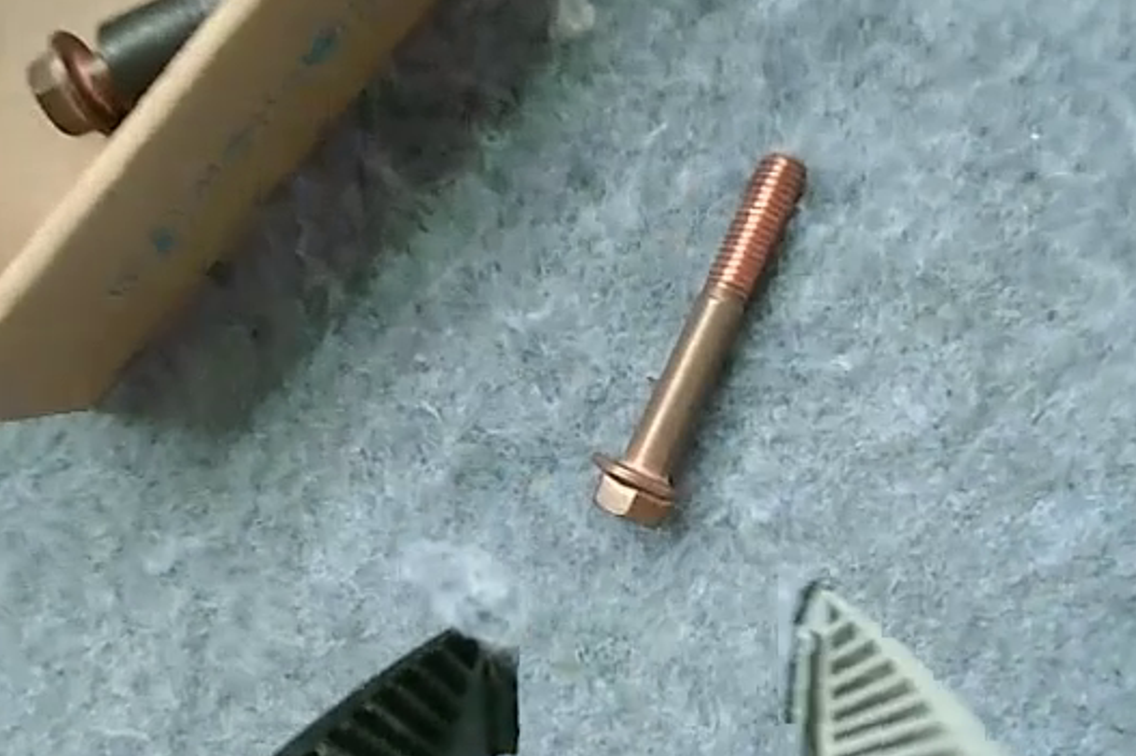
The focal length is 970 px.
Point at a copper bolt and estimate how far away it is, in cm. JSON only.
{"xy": [699, 341], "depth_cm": 18.5}
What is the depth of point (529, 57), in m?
0.19
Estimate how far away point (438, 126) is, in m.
0.19
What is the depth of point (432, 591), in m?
0.20
